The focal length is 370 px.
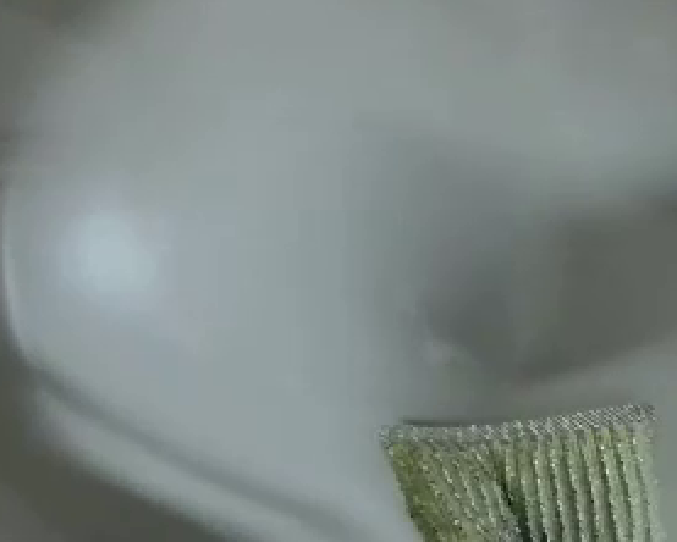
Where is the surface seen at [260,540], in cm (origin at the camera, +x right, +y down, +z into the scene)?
(-2.9, 7.5, 9.6)

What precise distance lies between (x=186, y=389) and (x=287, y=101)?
0.086 m

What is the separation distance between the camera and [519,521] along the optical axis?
77 mm

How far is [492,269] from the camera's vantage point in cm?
9.6

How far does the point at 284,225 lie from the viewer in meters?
0.115

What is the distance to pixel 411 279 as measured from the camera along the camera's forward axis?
0.103m

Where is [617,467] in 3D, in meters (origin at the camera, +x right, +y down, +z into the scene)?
(0.072, 0.052, 0.070)

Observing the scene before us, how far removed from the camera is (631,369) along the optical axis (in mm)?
74

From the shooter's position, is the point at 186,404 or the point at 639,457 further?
the point at 186,404

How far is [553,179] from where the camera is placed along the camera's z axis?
0.305 feet

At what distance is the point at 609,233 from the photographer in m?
0.084

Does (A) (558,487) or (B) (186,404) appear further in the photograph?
(B) (186,404)

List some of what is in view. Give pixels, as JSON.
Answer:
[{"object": "yellow-green mesh scrubber", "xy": [519, 523]}]

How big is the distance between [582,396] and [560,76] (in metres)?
0.096

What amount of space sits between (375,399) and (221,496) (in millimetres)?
54

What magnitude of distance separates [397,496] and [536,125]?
115 mm

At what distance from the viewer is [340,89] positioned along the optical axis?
4.55 inches
